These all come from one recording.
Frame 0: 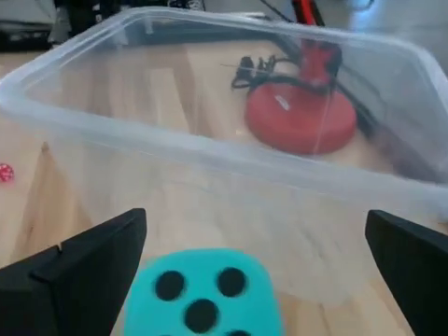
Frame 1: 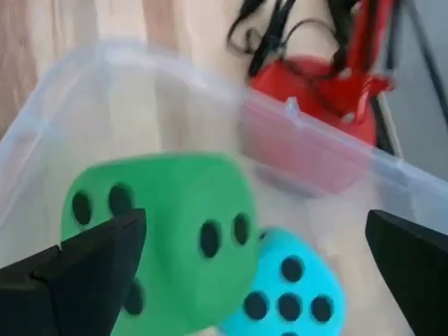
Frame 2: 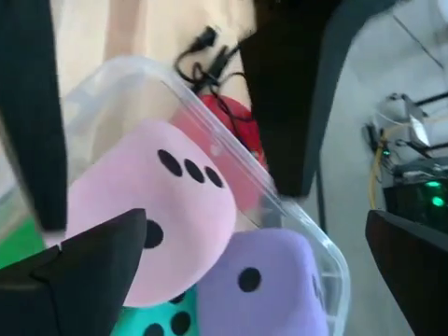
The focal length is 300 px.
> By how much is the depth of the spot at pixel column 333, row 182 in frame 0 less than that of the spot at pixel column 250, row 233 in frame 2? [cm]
9.0 centimeters.
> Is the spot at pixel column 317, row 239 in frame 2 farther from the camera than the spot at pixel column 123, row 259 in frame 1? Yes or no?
Yes.
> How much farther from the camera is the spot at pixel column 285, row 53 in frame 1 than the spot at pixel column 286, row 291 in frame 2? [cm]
12.7 centimeters.
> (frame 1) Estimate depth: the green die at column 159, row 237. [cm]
12.2 centimeters.
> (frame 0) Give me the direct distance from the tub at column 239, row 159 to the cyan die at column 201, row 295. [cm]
7.5 centimeters.
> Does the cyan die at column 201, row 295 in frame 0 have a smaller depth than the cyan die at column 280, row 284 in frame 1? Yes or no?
Yes.
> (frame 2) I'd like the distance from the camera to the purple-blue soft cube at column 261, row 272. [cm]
18.7 centimeters.
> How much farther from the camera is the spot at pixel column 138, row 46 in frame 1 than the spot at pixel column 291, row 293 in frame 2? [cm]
11.4 centimeters.
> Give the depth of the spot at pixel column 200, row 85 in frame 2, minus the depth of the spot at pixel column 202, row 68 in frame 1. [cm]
6.7 centimeters.
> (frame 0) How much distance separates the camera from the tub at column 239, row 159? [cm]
13.1 centimeters.
